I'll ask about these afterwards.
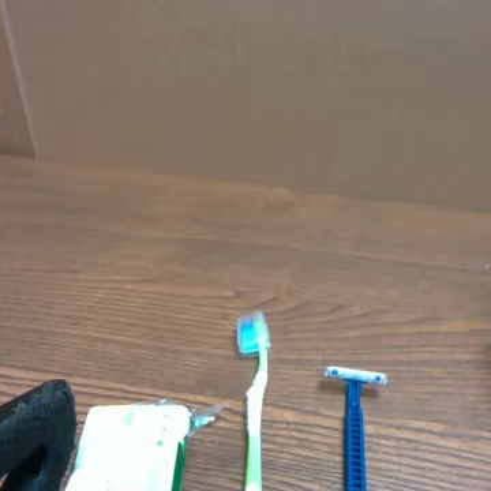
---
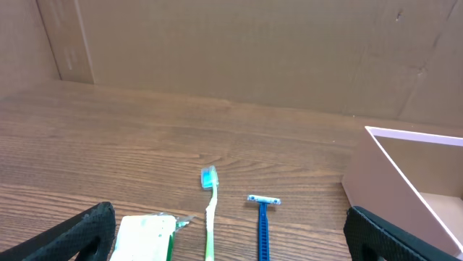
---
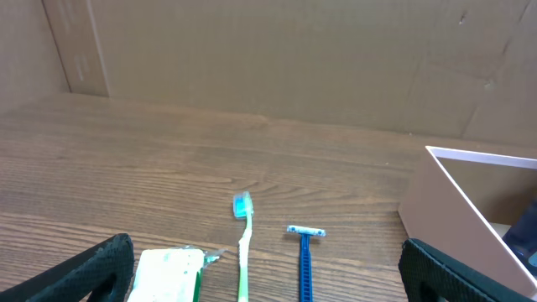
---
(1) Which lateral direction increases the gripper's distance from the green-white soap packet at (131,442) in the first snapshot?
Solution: Right.
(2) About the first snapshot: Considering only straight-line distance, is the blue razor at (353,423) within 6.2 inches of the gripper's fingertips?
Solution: No.
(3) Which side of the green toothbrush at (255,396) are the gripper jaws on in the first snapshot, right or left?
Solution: Right.
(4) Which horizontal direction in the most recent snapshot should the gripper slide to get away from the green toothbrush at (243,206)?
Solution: Right.
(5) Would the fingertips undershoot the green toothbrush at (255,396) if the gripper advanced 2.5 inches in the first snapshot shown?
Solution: Yes.
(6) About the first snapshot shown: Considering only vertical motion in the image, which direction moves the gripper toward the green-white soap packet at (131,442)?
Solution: Down.
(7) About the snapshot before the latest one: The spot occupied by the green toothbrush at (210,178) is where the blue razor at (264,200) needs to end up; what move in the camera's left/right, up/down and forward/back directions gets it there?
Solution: 3 inches left / 1 inch up / 1 inch forward.
